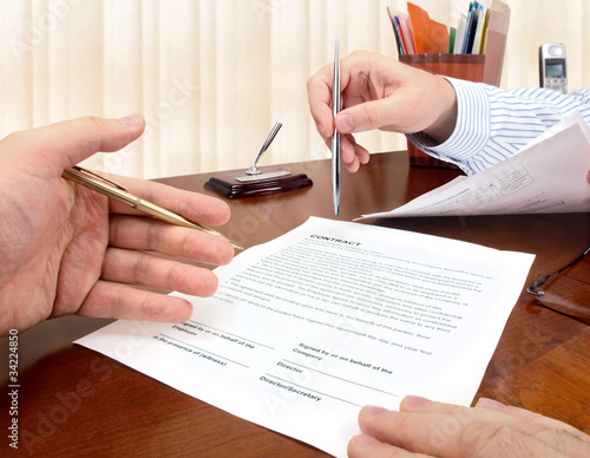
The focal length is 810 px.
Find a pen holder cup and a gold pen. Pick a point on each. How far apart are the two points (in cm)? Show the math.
Pen holder cup: pixel (453, 71), depth ≈ 81.2 cm
Gold pen: pixel (132, 201), depth ≈ 51.0 cm
Gap in the image plane ≈ 29.7 cm
Depth gap = 81.2 − 51.0 = 30.2 cm
Straight-line distance = √(gap in the image plane² + depth gap²) = √(29.7² + 30.2²) = 42.4 cm
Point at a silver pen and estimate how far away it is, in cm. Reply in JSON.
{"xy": [336, 135], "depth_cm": 65.6}
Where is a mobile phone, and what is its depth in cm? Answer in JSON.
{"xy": [552, 66], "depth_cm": 94.6}
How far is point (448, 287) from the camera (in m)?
0.53
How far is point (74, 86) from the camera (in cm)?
115.9
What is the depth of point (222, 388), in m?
0.46
